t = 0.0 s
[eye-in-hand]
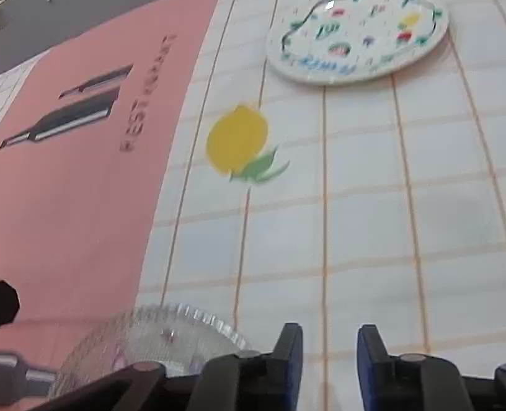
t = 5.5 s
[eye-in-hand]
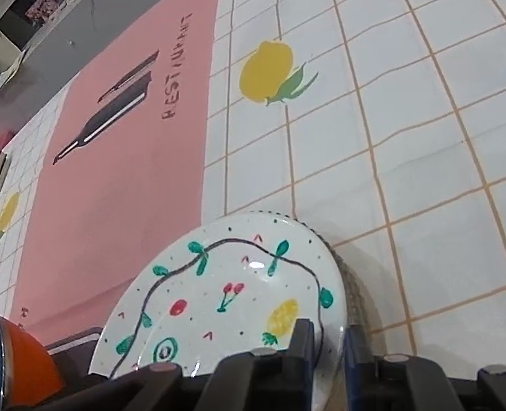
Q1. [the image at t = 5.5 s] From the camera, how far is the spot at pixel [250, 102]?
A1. 32.5 centimetres

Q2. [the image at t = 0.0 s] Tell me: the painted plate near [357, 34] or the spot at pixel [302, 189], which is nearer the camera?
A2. The spot at pixel [302, 189]

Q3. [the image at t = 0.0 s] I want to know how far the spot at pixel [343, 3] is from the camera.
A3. 37.7 centimetres

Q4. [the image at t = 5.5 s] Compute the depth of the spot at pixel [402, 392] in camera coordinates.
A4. 8.5 centimetres

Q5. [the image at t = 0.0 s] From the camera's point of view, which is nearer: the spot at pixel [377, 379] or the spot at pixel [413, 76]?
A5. The spot at pixel [377, 379]

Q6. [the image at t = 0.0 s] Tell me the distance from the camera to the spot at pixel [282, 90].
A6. 34.2 centimetres

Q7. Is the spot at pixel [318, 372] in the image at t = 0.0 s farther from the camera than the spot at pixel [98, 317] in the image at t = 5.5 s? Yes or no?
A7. No

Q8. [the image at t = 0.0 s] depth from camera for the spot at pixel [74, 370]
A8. 24.4 centimetres

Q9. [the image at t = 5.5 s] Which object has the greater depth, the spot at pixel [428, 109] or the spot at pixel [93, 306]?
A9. The spot at pixel [93, 306]

